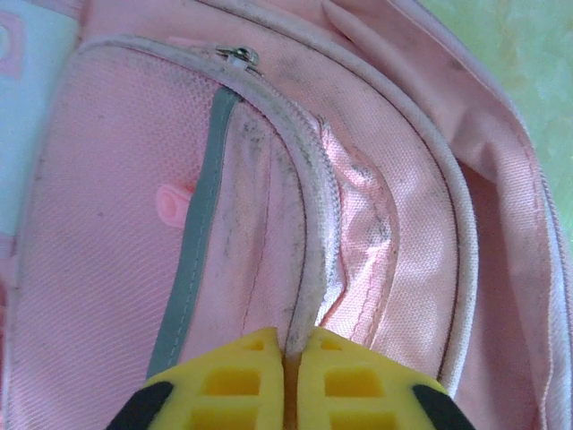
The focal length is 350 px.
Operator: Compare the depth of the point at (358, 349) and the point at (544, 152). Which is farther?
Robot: The point at (544, 152).
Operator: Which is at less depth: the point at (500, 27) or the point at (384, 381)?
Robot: The point at (384, 381).
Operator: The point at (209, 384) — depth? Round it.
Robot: 0.07 m.
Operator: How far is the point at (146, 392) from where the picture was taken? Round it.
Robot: 0.06 m.
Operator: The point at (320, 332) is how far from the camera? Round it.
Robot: 0.09 m.
